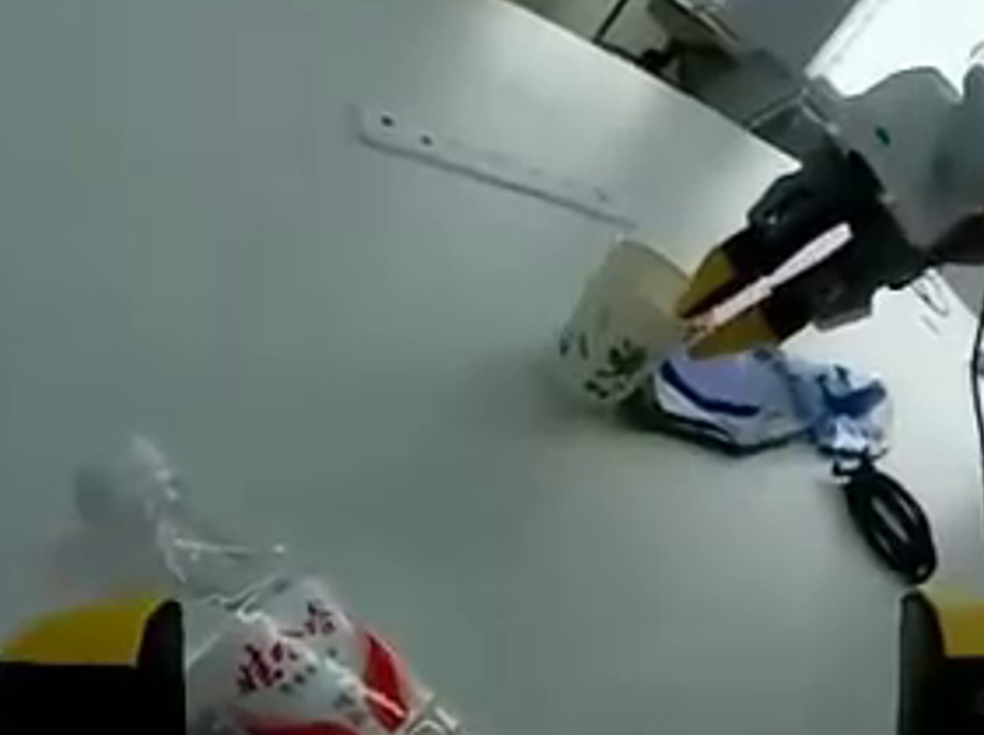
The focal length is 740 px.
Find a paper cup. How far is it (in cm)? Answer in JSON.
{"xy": [628, 327], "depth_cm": 38.5}
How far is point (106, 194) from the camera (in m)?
0.310
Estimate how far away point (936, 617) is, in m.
0.093
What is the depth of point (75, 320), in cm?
25.0
